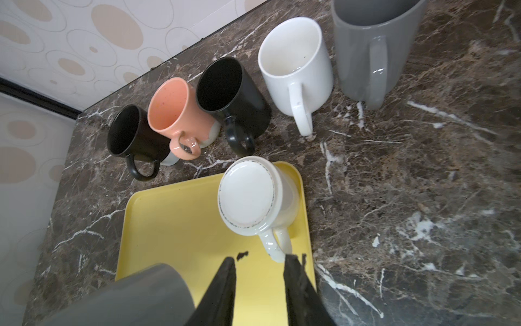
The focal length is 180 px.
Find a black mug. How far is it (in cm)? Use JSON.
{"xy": [218, 86], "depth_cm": 28.5}
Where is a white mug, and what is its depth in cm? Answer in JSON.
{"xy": [257, 195], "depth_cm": 19.2}
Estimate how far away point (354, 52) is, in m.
0.185
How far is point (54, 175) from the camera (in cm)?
63.0
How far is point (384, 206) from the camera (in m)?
0.213
